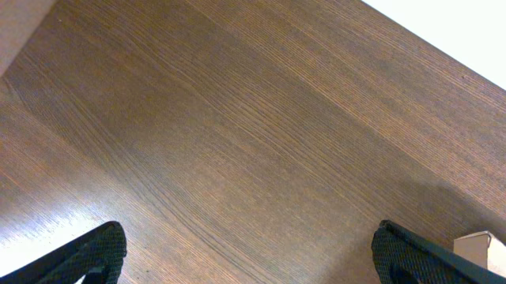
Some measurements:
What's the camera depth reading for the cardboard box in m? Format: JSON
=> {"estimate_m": 0.307}
